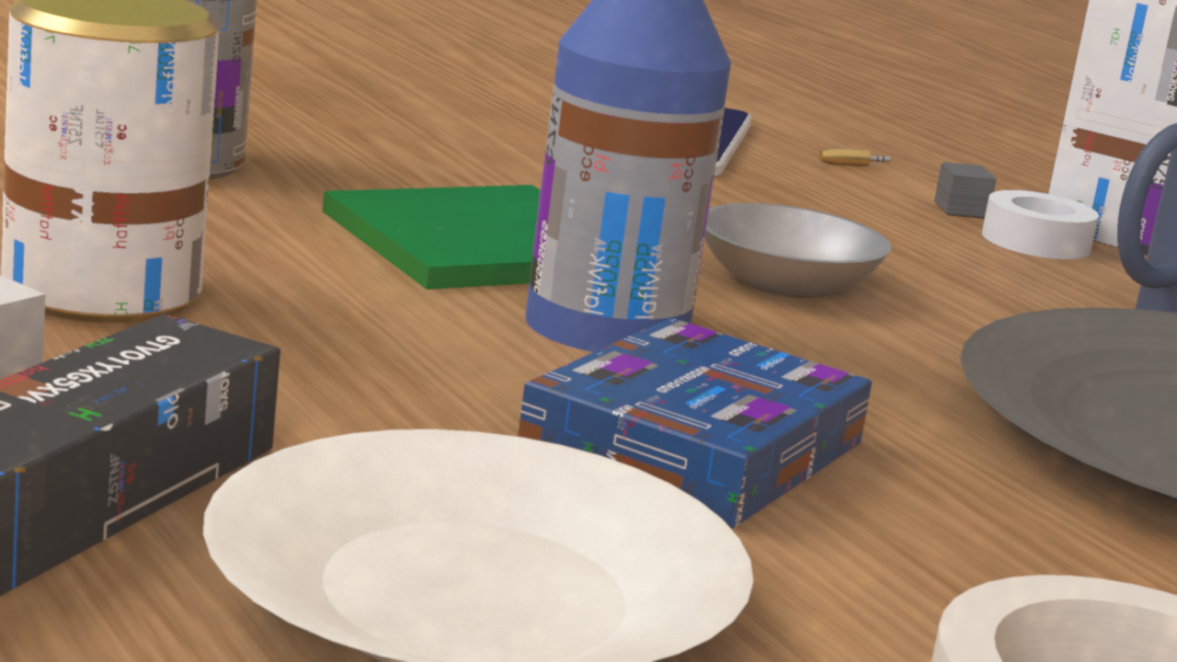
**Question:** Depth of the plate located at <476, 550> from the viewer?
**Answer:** 58.0 cm

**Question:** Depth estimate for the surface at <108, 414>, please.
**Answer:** 56.0 cm

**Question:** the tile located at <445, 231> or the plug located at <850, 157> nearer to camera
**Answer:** the tile

